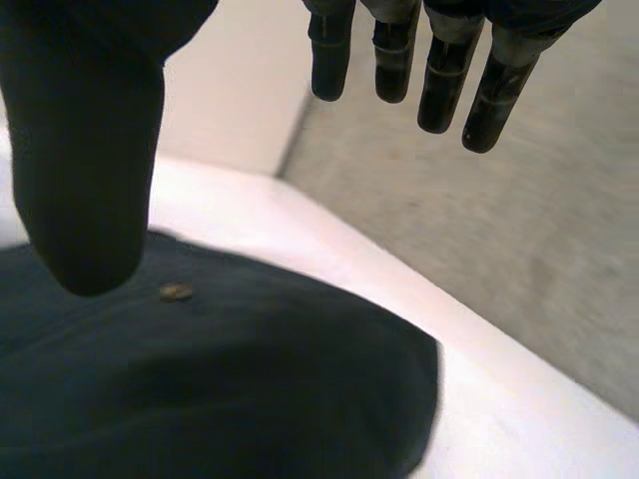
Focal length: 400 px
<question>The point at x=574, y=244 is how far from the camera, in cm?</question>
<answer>Depth: 54.6 centimeters.</answer>
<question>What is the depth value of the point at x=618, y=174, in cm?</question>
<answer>51.7 centimeters, roughly.</answer>
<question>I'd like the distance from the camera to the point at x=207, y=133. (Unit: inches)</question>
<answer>Close to 30.8 inches.</answer>
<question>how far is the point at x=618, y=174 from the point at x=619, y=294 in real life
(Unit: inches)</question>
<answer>Looks like 6.3 inches.</answer>
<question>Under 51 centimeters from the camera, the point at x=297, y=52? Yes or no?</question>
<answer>No</answer>
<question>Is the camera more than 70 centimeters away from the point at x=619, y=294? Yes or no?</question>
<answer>No</answer>
